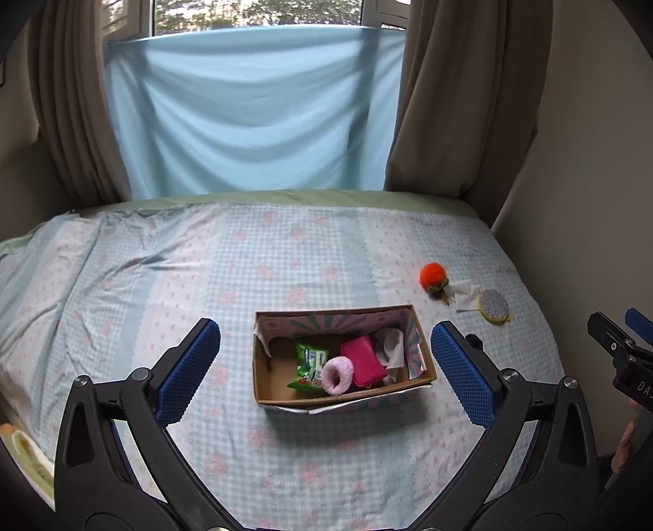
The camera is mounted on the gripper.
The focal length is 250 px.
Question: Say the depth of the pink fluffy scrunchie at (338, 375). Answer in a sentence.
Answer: The camera's distance to the pink fluffy scrunchie at (338, 375) comes out to 426 mm.

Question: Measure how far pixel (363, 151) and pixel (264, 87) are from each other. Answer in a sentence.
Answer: Taking depth into account, pixel (363, 151) and pixel (264, 87) are 506 mm apart.

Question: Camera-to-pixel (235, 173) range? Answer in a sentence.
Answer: Seen from the camera, pixel (235, 173) lies at a depth of 1046 mm.

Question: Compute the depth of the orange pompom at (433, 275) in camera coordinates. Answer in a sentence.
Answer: The orange pompom at (433, 275) lies at roughly 609 mm from the camera.

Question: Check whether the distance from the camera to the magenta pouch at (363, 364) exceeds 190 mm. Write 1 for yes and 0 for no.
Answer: 1

